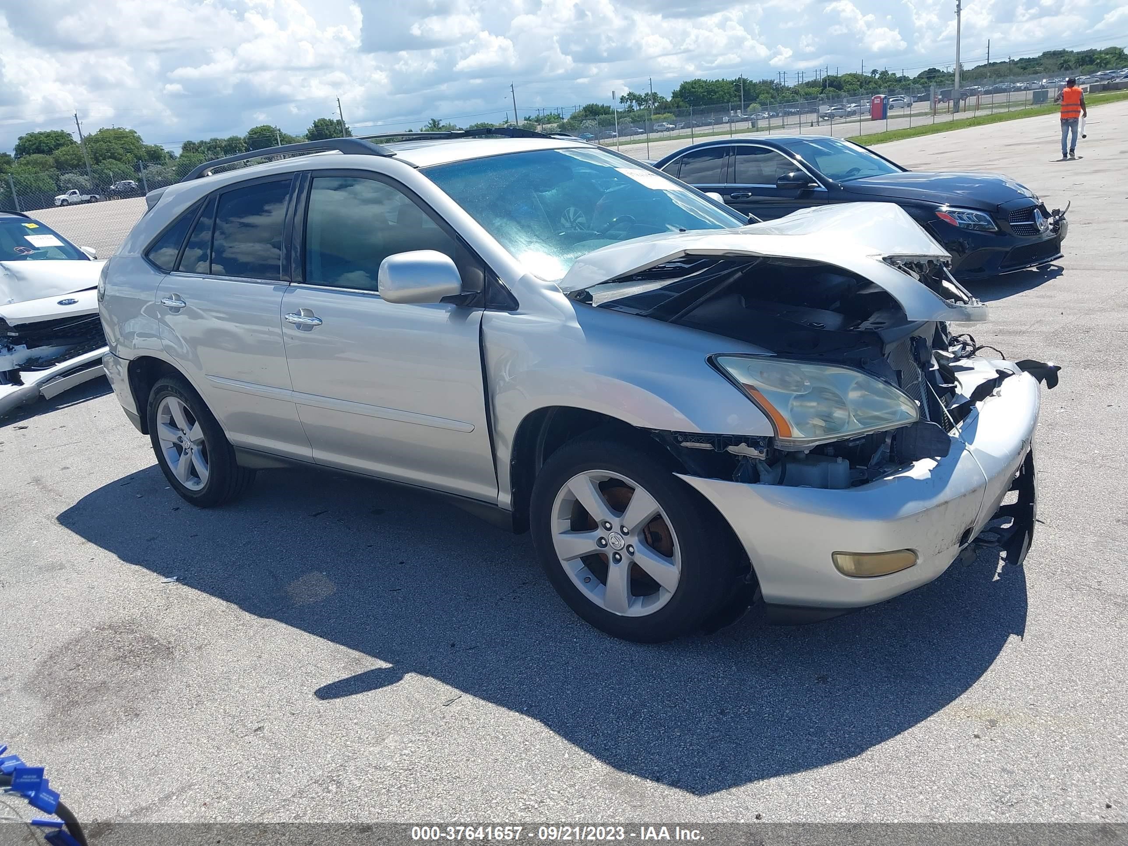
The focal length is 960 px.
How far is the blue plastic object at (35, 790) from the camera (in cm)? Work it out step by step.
Edges: (14, 769), (58, 803)
True size ≈ 13.6 cm
Apparent size = √((58 − 14)² + (803 − 769)²) = 56 px
Depth = focal length × true size / apparent size = 960 × 13.6 / 56 = 233.1 cm
